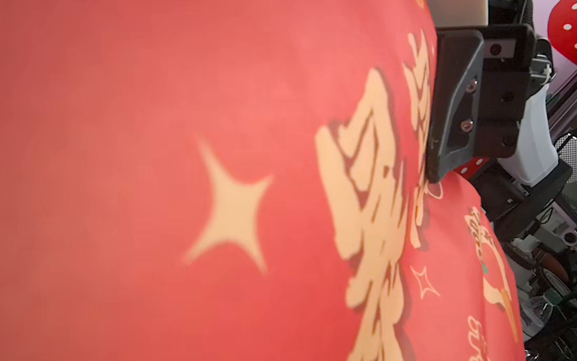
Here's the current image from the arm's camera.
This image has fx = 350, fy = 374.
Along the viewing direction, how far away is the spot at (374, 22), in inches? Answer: The spot at (374, 22) sits about 2.9 in away.
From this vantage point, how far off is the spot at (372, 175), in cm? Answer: Around 6.8 cm.
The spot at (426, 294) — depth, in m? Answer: I'd say 0.096 m.
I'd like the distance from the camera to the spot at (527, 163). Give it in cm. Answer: It's roughly 38.8 cm from the lens.
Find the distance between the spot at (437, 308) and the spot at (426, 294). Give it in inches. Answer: That's roughly 0.2 in.
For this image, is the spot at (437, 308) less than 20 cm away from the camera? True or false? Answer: True.
